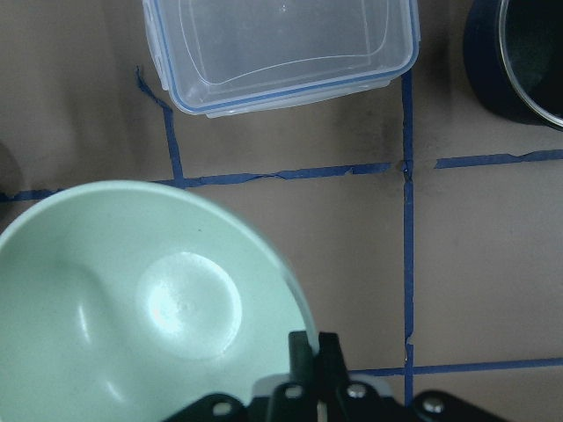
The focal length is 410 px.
Camera-wise, the spot at pixel column 3, row 394 or the spot at pixel column 269, row 203, which is closer?
1: the spot at pixel column 3, row 394
2: the spot at pixel column 269, row 203
Answer: 1
Camera-wise, the spot at pixel column 519, row 370 or the spot at pixel column 545, row 69, which is closer?
1: the spot at pixel column 519, row 370
2: the spot at pixel column 545, row 69
Answer: 2
Camera-wise, the spot at pixel column 500, row 393 or the spot at pixel column 84, row 89, which is closer?
1: the spot at pixel column 84, row 89
2: the spot at pixel column 500, row 393
Answer: 1
What is the depth value of the spot at pixel column 3, row 157?
1: 0.85 meters
2: 1.71 meters
3: 0.43 meters
4: 0.21 meters
Answer: 3
